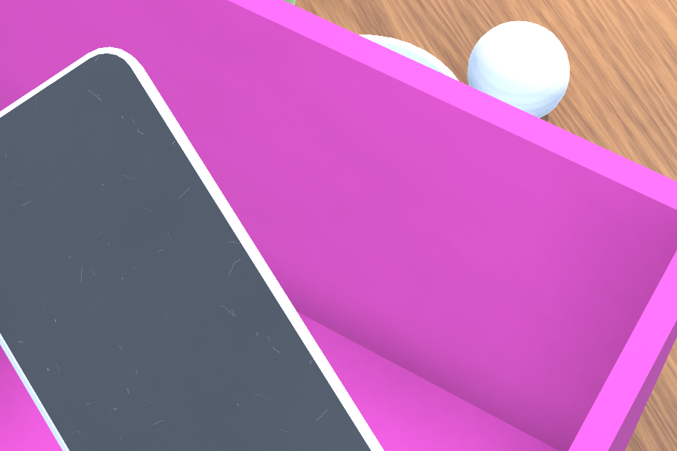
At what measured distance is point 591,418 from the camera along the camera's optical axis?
30.2 centimetres

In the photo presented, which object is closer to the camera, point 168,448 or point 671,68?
point 168,448

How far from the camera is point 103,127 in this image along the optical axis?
0.352 m

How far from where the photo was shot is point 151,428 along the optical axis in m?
0.343

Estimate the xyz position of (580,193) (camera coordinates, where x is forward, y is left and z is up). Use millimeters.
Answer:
(345, -61, 8)

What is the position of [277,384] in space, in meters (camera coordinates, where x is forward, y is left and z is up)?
(0.340, 0.015, -0.039)

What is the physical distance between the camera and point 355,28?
576mm

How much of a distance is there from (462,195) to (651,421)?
6.04 inches

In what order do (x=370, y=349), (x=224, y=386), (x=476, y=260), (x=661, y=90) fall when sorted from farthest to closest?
(x=661, y=90) > (x=370, y=349) > (x=476, y=260) > (x=224, y=386)

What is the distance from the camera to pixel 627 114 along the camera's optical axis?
1.812 ft

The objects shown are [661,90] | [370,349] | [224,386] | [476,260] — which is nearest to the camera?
[224,386]

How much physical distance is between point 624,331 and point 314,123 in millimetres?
105

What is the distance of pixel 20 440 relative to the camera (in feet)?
1.573

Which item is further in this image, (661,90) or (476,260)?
(661,90)

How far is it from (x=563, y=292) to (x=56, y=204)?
14.2 centimetres

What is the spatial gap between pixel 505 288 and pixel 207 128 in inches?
4.11

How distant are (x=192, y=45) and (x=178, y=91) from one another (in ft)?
0.098

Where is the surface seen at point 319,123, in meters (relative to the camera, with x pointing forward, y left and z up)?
(0.388, 0.005, 0.029)

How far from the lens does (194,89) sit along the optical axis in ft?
1.353

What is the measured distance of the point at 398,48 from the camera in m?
0.540

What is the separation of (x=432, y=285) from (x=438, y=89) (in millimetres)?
97

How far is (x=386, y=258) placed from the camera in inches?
16.98

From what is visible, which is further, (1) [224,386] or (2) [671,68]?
(2) [671,68]
